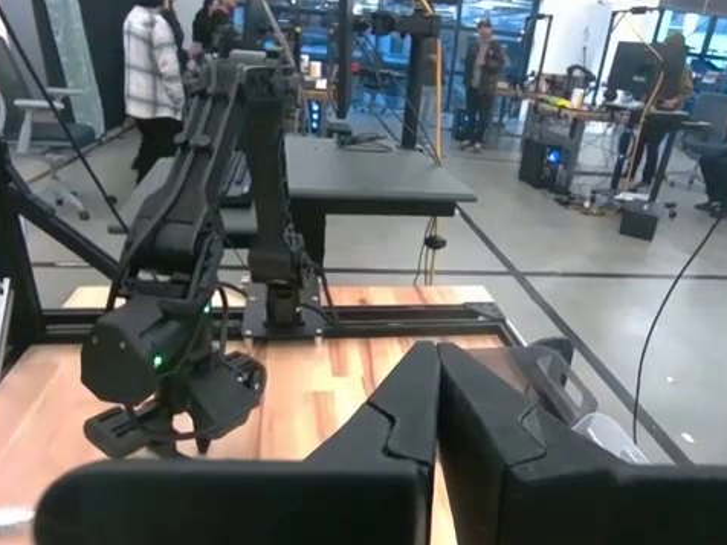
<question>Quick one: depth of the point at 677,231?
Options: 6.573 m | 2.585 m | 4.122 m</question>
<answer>4.122 m</answer>
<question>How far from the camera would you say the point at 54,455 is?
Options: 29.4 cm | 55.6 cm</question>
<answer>55.6 cm</answer>
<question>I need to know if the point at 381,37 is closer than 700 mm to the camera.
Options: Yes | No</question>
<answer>No</answer>
